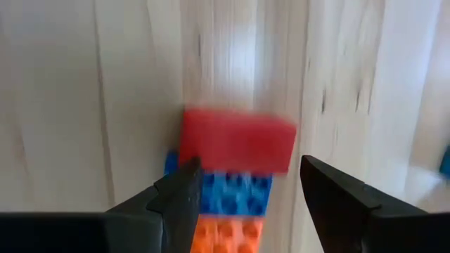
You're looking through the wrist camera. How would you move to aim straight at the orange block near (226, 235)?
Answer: Left by 1.2 cm / down by 5.2 cm
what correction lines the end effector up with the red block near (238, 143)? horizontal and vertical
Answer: Left by 0.6 cm / up by 0.8 cm
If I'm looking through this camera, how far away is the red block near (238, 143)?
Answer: 11.5 cm
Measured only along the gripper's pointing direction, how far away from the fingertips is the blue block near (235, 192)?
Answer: 1.3 cm
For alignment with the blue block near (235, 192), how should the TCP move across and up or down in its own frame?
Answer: Left by 0.7 cm / down by 2.5 cm
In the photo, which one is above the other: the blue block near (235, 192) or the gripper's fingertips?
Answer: The gripper's fingertips
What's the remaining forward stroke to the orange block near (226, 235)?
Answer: 0.9 cm
